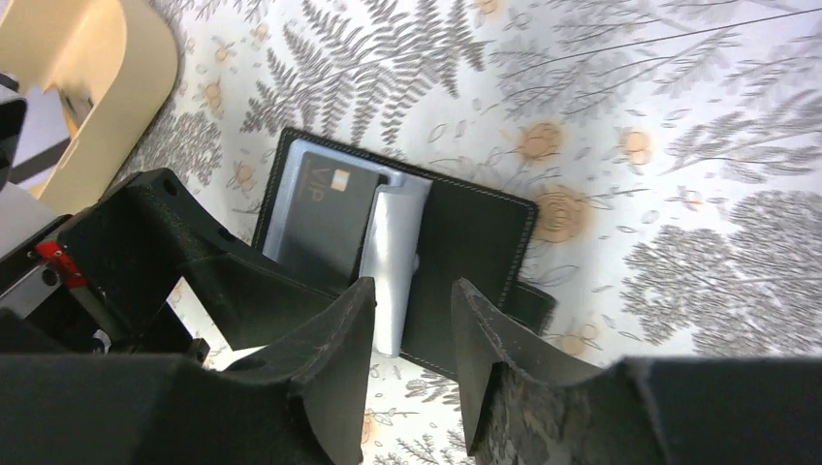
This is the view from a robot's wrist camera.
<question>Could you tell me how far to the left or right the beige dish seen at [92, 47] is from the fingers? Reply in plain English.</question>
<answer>The left-right offset of the beige dish seen at [92, 47] with respect to the end effector is 9.0 inches to the left.</answer>
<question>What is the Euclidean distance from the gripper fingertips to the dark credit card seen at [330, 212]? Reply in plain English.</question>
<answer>The gap between the jaw tips and the dark credit card seen at [330, 212] is about 4.6 inches.</answer>
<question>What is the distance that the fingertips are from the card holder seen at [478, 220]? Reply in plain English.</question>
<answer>The card holder seen at [478, 220] is located 3.2 inches from the end effector's fingertips.</answer>
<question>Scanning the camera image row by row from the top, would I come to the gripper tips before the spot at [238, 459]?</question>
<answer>Yes.</answer>
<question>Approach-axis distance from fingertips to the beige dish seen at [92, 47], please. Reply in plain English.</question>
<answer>Measured along the approach axis, the fingertips are short of the beige dish seen at [92, 47] by 8.3 inches.</answer>
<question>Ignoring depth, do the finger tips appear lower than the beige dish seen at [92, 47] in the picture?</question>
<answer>Yes.</answer>
